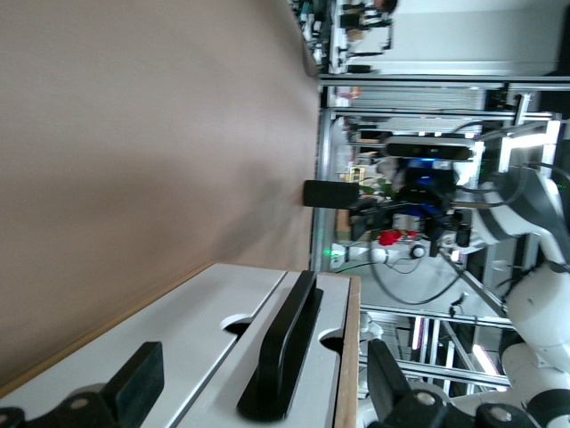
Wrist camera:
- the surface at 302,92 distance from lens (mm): 1078
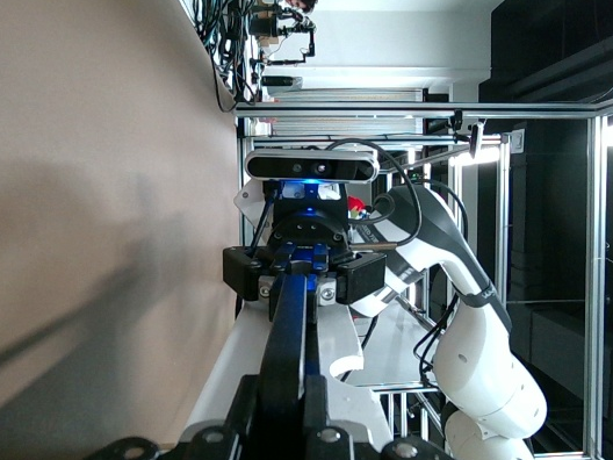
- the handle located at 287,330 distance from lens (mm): 172
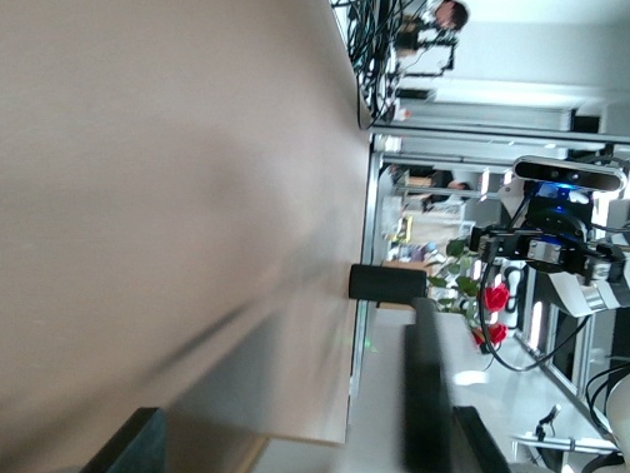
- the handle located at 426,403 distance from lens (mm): 286
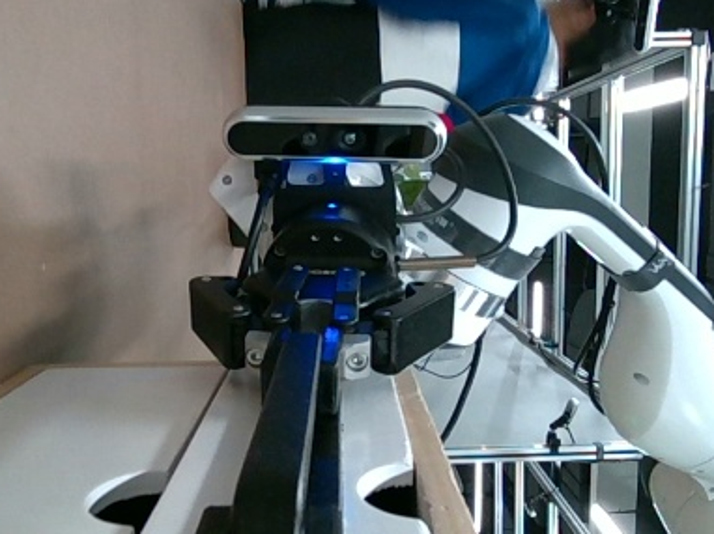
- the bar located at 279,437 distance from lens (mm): 166
